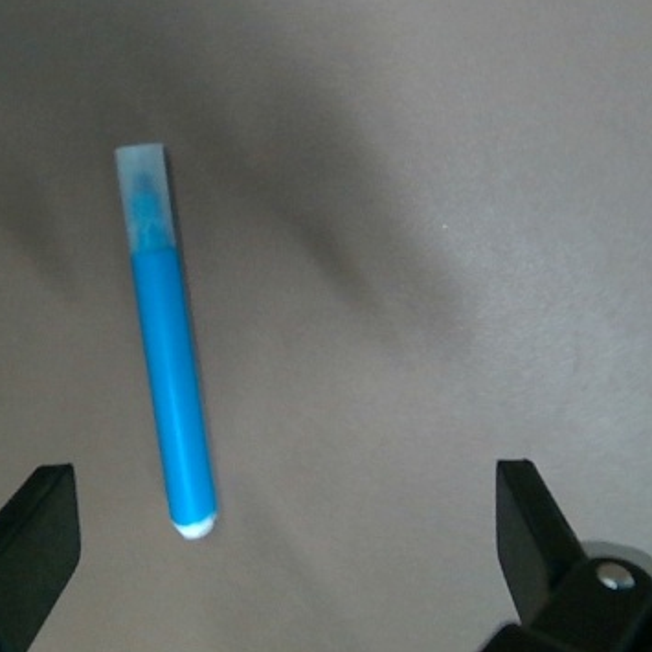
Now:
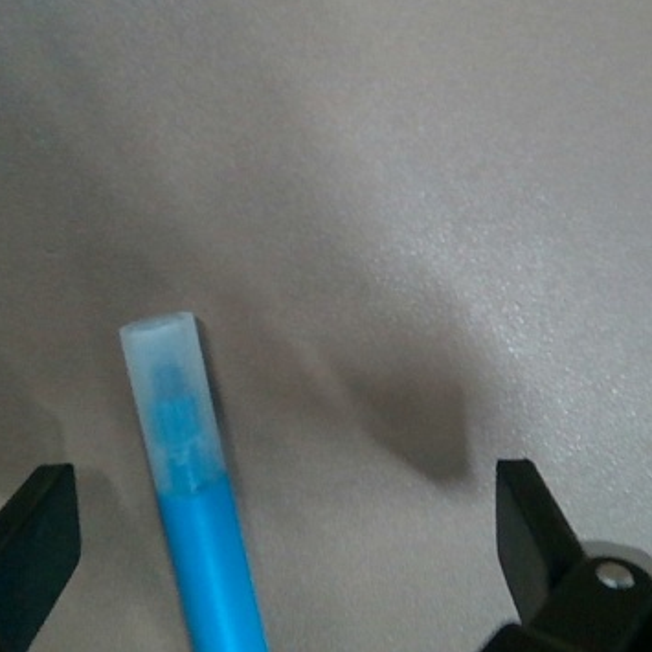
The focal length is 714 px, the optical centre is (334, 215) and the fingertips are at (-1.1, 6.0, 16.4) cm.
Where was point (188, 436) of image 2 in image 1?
[150, 217]
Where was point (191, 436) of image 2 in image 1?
[153, 218]
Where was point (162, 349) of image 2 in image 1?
[140, 162]
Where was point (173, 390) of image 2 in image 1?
[144, 188]
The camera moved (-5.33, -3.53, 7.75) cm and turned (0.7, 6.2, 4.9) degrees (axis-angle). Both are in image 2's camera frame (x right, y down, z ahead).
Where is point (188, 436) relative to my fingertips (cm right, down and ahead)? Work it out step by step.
In image 1: (150, 217)
Lens distortion: small
Corrected for the turn = (150, 217) rotated by (-0.7, -6.2, -4.9) degrees = (66, 246)
Shift in y = 246 - 436 = -190 px
Pixels from centre = 246 - 215 = 31 px
Depth = (focal length * move down - pixels from centre * move ahead) / shift = (714 * (-3.53) - 31 * 7.75) / (-190) = (-2520.42 - 240.25) / (-190) = -2760.67 / (-190) = 14.5 cm
Right of the camera = (x - centre x) * depth / focal length = (188 - 334) * 14.5 / 714 = -3.0 cm
Down from the camera = (y - centre y) * depth / focal length = (436 - 215) * 14.5 / 714 = 4.5 cm
From the fingertips = (right, down, depth) - fingertips = (-3.0, 4.5, 14.5) - (-1.1, 6.0, 16.4) = (-1.9, -1.5, -1.9) cm
If I closed now, would that point be between the fingertips? maybe
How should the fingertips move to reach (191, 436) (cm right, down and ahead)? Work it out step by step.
In image 1: (153, 218)
Lens distortion: small
Corrected for the turn = (153, 218) rotated by (-0.7, -6.2, -4.9) degrees = (69, 246)
Shift in y = 246 - 436 = -190 px
Pixels from centre = 246 - 215 = 31 px
Depth = (focal length * move down - pixels from centre * move ahead) / shift = (714 * (-3.53) - 31 * 7.75) / (-190) = (-2520.42 - 240.25) / (-190) = -2760.67 / (-190) = 14.5 cm
Right of the camera = (x - centre x) * depth / focal length = (191 - 334) * 14.5 / 714 = -2.9 cm
Down from the camera = (y - centre y) * depth / focal length = (436 - 215) * 14.5 / 714 = 4.5 cm
From the fingertips = (right, down, depth) - fingertips = (-2.9, 4.5, 14.5) - (-1.1, 6.0, 16.4) = (-1.8, -1.5, -1.9) cm
If I closed now, would that point be between the fingertips? maybe
